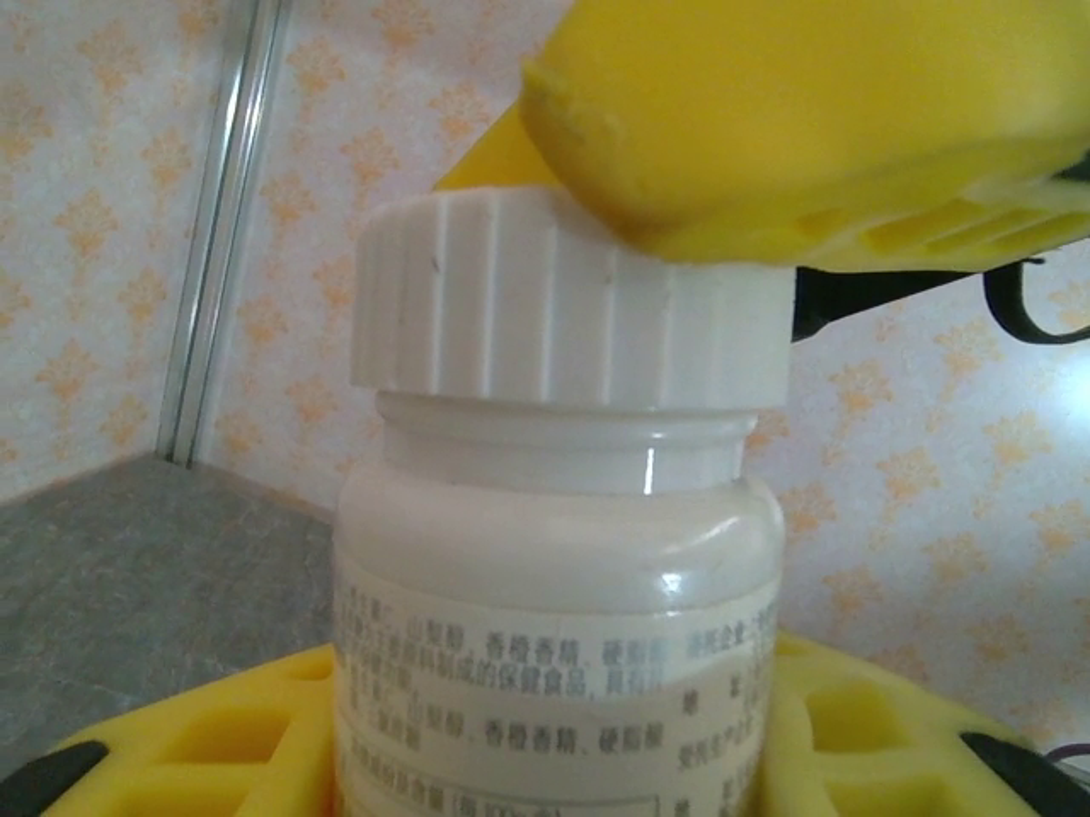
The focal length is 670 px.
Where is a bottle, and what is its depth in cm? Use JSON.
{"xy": [557, 548], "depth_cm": 5.2}
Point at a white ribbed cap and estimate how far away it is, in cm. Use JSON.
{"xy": [498, 293], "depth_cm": 5.2}
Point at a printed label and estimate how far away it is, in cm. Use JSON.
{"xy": [479, 710], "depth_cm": 5.3}
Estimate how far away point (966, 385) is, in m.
0.587
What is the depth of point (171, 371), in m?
0.673
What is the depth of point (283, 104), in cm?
62.8
